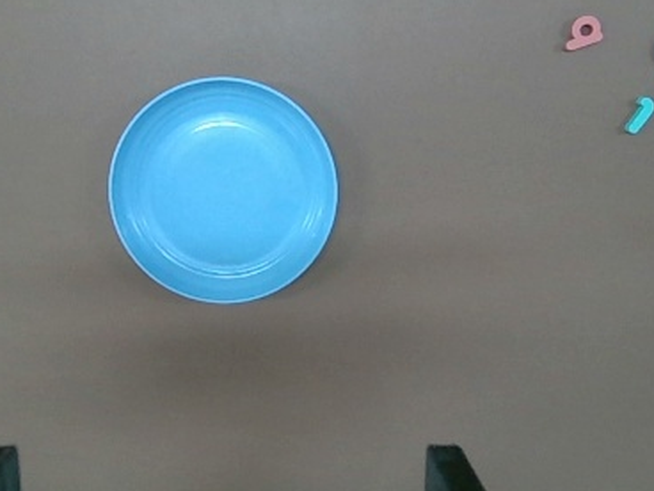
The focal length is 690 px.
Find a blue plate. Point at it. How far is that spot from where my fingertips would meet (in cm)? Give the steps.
Where the fingertips would meet: at (225, 460), depth ≈ 16.4 cm
Blue plate: at (224, 191), depth ≈ 61.2 cm
Ahead = object depth - fingertip depth = 61.2 - 16.4 = 44.8 cm
Right of the fingertips ≈ -2.8 cm
Down from the fingertips ≈ -7.0 cm
Distance = sqrt(ahead^2 + right^2 + down^2) = sqrt(44.8^2 + (-2.8)^2 + (-7.0)^2) = 45.4 cm
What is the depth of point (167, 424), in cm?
65.4
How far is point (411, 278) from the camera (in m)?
0.63
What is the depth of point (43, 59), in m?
0.60
